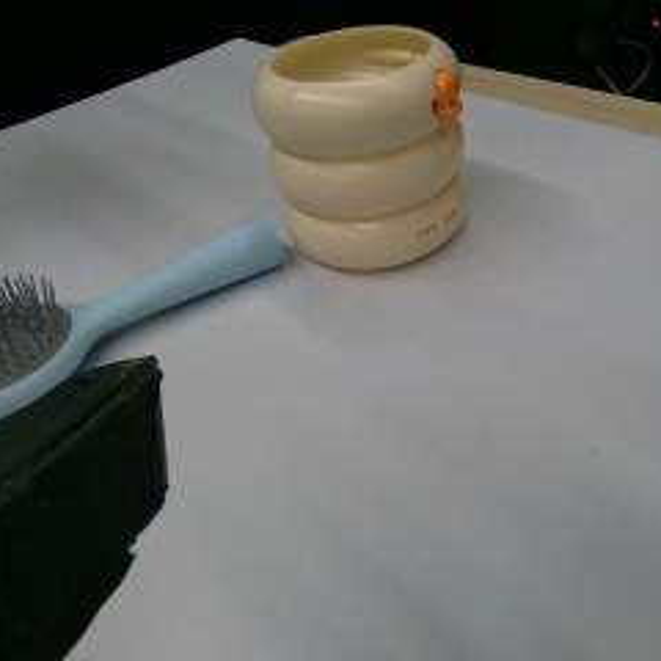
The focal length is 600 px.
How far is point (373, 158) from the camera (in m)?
0.274
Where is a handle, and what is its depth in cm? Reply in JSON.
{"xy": [240, 254], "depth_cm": 31.3}
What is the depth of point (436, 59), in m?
0.272
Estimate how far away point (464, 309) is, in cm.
28.8
